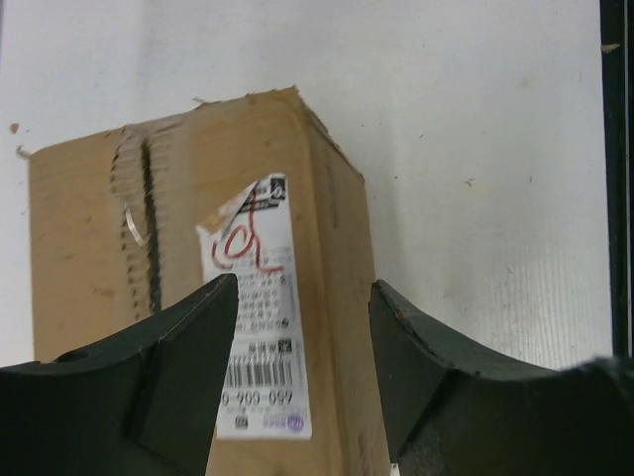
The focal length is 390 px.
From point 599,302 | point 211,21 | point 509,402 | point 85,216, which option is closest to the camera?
point 509,402

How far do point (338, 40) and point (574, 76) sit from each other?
0.733ft

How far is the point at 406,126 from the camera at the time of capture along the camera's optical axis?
376 millimetres

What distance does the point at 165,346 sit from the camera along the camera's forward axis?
84mm

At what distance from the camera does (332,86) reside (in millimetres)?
399

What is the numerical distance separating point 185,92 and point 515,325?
1.375 ft

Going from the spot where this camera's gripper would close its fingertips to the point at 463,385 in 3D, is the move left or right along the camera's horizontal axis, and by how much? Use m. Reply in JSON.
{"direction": "right", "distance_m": 0.026}

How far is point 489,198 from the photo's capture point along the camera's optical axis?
351 millimetres

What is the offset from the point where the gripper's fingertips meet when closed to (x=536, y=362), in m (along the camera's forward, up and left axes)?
(0.181, -0.085, -0.195)

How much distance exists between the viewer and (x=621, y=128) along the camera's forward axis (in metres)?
0.327

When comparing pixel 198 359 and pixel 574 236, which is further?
pixel 574 236

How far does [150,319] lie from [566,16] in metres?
0.428

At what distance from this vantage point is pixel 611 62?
0.333 m

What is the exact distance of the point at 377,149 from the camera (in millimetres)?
381

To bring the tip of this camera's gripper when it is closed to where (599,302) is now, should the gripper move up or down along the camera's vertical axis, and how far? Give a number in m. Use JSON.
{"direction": "down", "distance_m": 0.033}

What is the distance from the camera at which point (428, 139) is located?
14.55 inches

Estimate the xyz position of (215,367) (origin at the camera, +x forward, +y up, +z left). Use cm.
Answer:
(12.4, -4.0, 3.2)

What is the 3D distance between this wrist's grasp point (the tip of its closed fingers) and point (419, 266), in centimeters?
23.5

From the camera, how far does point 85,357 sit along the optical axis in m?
0.074

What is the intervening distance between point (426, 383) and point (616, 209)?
0.346 meters

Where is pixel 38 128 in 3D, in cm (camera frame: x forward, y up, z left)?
(50.1, 14.9, 36.0)

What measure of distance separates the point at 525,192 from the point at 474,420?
34.1 centimetres

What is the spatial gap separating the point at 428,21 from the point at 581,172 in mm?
202

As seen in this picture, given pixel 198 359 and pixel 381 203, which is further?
pixel 381 203

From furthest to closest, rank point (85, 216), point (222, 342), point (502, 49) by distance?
point (502, 49) → point (85, 216) → point (222, 342)

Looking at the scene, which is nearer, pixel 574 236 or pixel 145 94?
pixel 574 236

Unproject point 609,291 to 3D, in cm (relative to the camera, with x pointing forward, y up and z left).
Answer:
(32.0, -4.0, -24.5)
